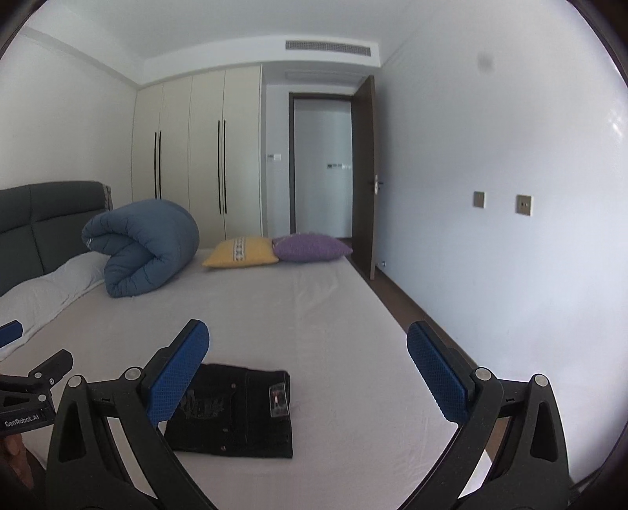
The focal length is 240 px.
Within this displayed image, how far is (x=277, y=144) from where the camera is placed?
108.82 inches

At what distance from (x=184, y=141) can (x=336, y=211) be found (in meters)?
2.229

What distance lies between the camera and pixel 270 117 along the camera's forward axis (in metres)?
2.617

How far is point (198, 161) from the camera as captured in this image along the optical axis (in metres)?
2.173

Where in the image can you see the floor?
(397,303)

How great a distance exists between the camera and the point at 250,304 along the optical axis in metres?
0.888

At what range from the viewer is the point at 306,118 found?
2.853 metres

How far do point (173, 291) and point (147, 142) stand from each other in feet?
7.023

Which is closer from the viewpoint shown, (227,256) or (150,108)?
(227,256)

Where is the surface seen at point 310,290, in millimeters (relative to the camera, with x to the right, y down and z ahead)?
(-11, 125, 1038)

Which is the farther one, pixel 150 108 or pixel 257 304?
pixel 150 108

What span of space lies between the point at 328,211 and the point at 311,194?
1.104ft

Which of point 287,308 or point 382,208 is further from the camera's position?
point 382,208

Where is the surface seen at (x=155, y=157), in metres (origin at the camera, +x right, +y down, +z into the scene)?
(-1.735, -1.157, 2.013)

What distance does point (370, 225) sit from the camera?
7.899 ft

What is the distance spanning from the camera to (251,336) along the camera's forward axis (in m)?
0.690

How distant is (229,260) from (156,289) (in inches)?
16.97

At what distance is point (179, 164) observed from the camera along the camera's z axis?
2124 mm
